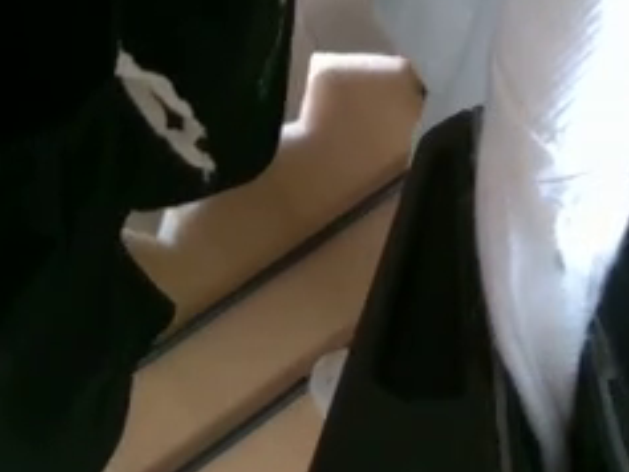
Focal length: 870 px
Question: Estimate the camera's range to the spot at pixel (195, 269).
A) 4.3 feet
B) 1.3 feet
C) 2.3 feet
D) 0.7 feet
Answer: A)

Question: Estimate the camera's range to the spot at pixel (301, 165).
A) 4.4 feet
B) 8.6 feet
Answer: A)

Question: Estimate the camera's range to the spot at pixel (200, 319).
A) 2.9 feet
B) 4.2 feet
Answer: B)

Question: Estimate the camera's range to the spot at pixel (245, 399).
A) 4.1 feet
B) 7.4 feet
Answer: A)

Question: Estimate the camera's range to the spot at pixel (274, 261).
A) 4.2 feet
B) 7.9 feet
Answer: A)

